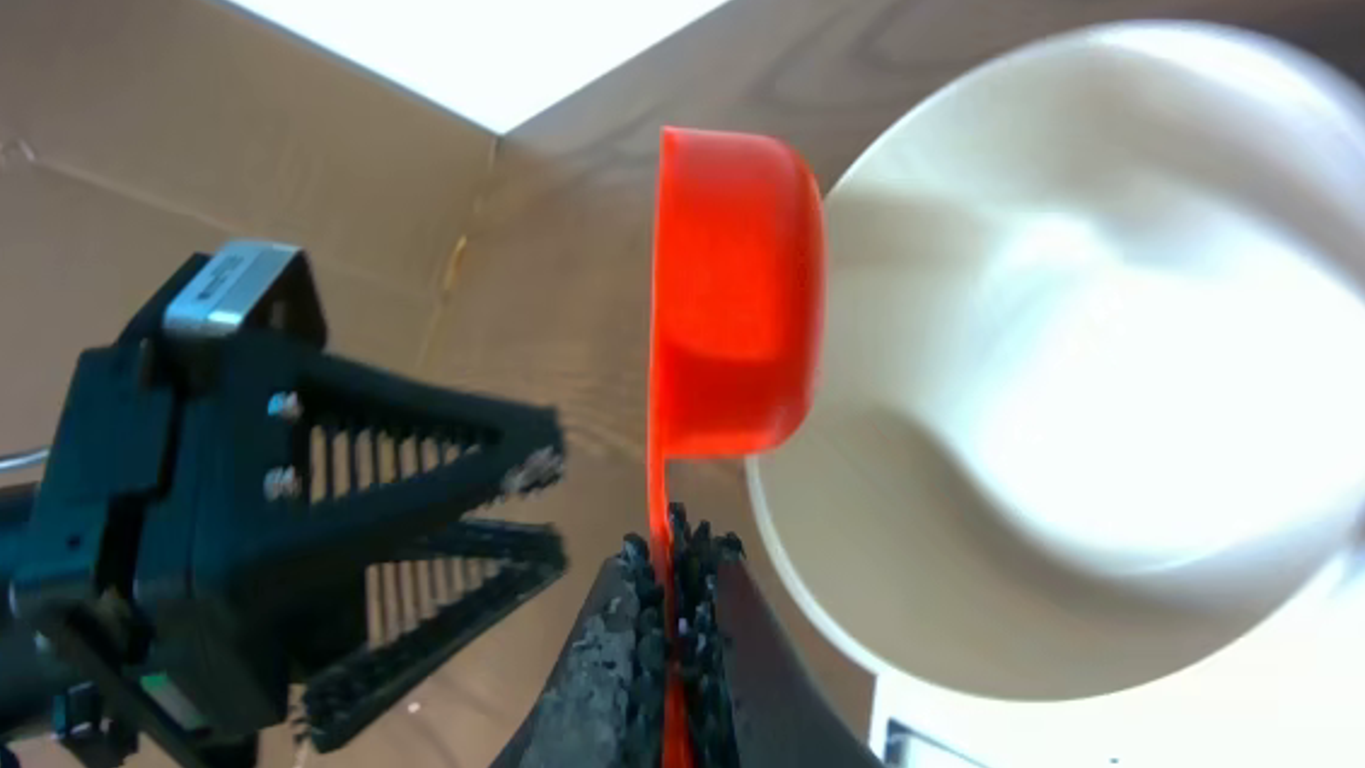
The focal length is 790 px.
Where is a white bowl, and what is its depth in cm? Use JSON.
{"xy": [1085, 467], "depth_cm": 22.2}
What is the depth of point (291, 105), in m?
0.819
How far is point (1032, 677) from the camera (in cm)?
17.6
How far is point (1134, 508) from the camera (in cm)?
20.8
